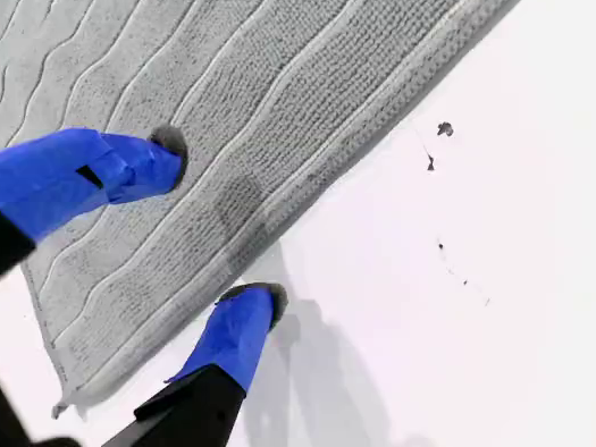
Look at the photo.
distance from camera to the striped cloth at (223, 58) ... 152 mm
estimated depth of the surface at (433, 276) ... 121 mm
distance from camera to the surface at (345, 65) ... 131 mm
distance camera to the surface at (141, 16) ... 174 mm
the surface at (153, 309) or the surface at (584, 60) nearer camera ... the surface at (584, 60)
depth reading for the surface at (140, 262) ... 174 mm
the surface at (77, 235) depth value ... 194 mm
